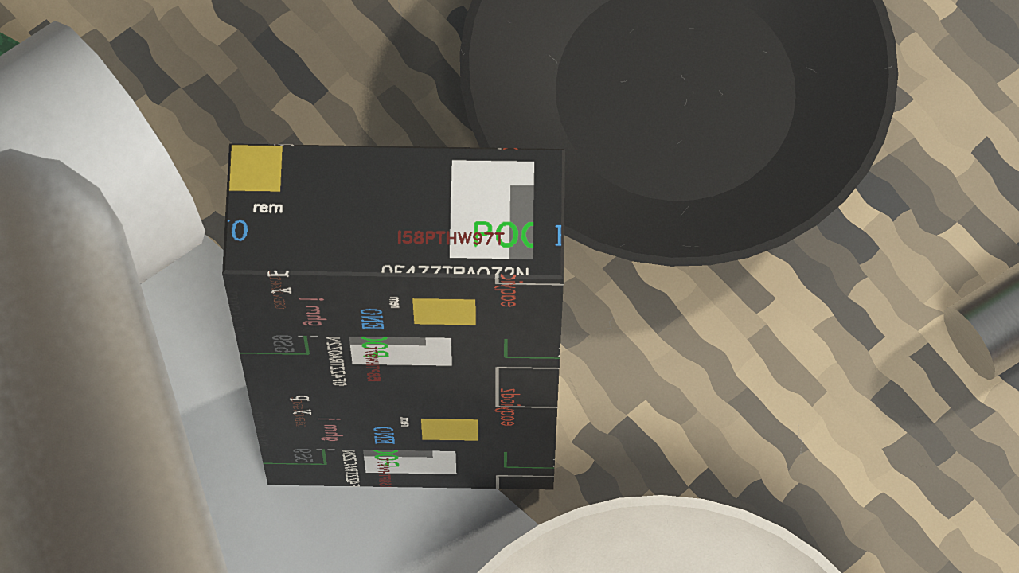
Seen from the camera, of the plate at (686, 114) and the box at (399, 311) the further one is the plate.
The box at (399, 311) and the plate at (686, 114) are 22 cm apart.
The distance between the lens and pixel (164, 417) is 62 cm.
